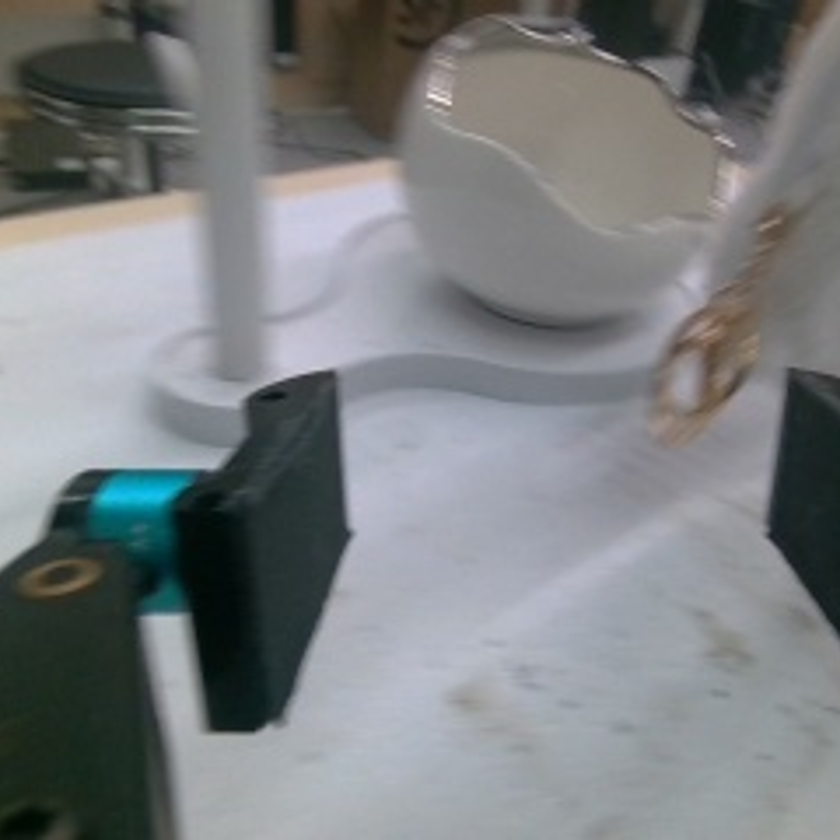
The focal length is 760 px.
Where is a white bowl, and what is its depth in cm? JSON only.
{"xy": [610, 204], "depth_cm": 34.6}
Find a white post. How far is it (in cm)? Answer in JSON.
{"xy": [239, 288], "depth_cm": 24.5}
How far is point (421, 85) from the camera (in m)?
0.297
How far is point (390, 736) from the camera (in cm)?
17.7
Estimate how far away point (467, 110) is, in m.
0.312
